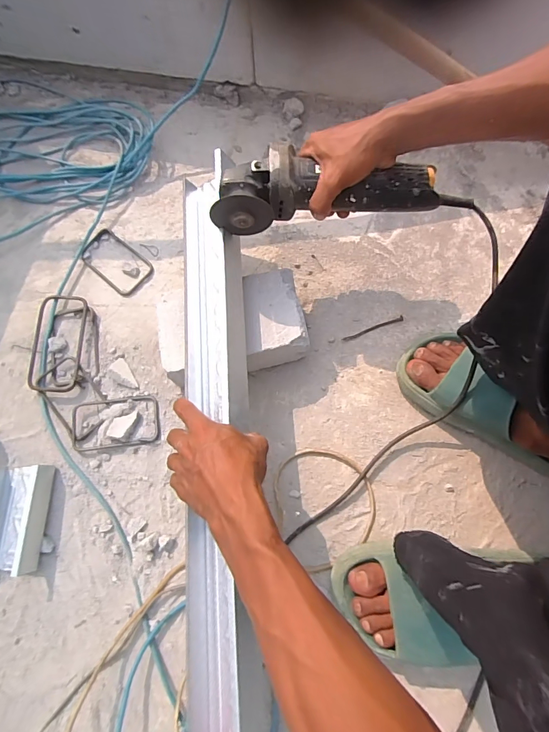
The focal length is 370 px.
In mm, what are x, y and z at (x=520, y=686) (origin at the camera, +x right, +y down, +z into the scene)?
(93, 120, 140)

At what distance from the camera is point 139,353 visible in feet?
1.889

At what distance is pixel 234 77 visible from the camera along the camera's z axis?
2.220 ft

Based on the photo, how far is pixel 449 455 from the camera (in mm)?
520

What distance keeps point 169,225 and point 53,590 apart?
1.845 ft

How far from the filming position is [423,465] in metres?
0.517

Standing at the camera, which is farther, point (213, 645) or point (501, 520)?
point (501, 520)

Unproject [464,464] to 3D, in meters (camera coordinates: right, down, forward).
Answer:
(0.262, 0.135, 0.515)

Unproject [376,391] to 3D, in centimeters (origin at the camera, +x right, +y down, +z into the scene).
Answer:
(14.9, 3.8, 54.7)

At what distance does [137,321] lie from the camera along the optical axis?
593 millimetres

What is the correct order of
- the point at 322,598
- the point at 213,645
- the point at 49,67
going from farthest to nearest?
1. the point at 49,67
2. the point at 213,645
3. the point at 322,598

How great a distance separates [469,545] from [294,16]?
81.2cm

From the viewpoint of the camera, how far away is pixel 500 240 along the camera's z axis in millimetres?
615

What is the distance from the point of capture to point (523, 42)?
547mm

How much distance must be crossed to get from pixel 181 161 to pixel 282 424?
0.511 metres

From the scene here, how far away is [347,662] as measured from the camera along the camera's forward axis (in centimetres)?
23.4

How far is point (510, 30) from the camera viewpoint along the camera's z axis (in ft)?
1.763

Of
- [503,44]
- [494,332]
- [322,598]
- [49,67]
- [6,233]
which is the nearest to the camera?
[322,598]

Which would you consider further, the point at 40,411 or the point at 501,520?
the point at 40,411

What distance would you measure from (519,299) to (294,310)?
28.0 centimetres

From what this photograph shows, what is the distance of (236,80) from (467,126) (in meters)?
0.490

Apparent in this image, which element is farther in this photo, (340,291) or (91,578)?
(340,291)

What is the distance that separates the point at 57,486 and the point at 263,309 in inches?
14.85
